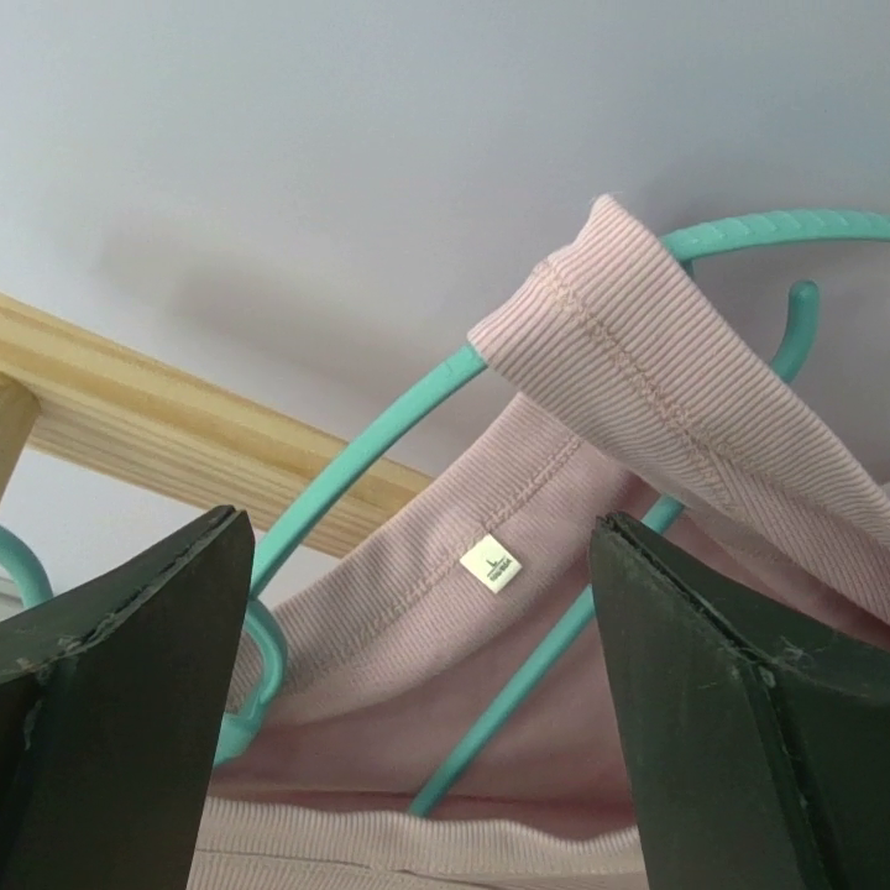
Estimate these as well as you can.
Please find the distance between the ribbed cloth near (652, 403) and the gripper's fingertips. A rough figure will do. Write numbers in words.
six centimetres
